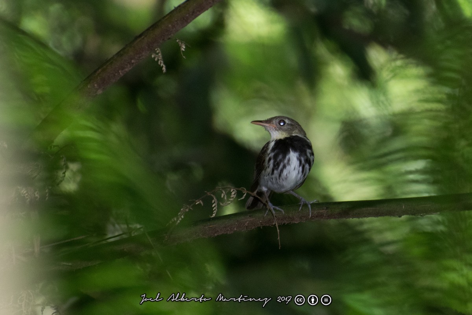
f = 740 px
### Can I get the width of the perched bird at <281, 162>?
approx. 57 mm

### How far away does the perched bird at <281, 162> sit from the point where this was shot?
approx. 770 mm

